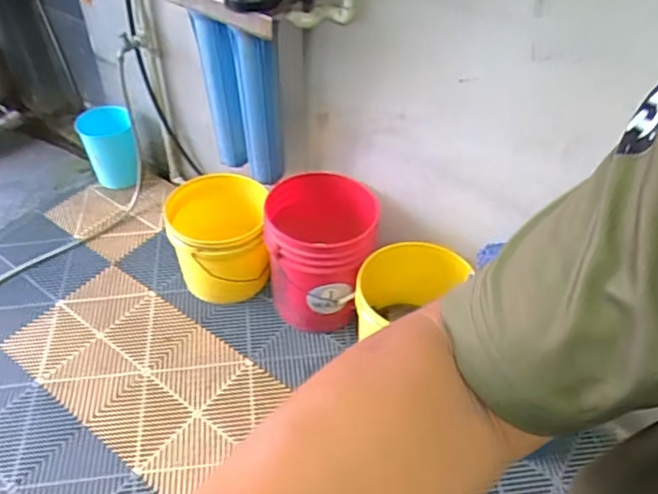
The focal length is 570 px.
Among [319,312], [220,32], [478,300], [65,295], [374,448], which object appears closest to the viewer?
[374,448]

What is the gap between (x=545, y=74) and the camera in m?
1.138

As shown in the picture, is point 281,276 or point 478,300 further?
point 281,276

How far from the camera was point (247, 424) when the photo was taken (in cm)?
145.7

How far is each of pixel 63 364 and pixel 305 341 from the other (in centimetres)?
68.0

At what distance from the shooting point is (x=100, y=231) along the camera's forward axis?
2029mm

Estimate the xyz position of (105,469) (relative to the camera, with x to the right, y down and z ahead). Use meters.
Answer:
(-0.540, 0.537, 1.357)

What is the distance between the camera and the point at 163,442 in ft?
4.628

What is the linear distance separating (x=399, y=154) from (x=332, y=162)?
202mm

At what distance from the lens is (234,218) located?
65.61 inches

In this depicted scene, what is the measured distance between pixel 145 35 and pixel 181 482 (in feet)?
4.519

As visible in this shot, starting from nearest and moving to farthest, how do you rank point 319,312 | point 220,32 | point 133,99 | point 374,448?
point 374,448 → point 220,32 → point 319,312 → point 133,99

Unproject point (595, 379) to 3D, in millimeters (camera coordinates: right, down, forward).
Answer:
(107, 53, 230)

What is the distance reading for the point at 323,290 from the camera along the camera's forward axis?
1521 millimetres

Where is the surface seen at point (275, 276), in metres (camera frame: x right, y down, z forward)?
(-0.141, 0.077, 1.477)

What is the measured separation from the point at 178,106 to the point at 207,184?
0.438 meters

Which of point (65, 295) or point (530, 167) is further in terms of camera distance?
point (65, 295)

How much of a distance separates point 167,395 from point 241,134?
2.521 ft

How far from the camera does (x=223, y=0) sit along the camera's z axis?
130.1cm

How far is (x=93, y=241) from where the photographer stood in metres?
1.922

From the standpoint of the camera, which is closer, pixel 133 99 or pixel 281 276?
pixel 281 276

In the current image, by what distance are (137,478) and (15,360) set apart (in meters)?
0.544

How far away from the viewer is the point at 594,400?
0.233 meters
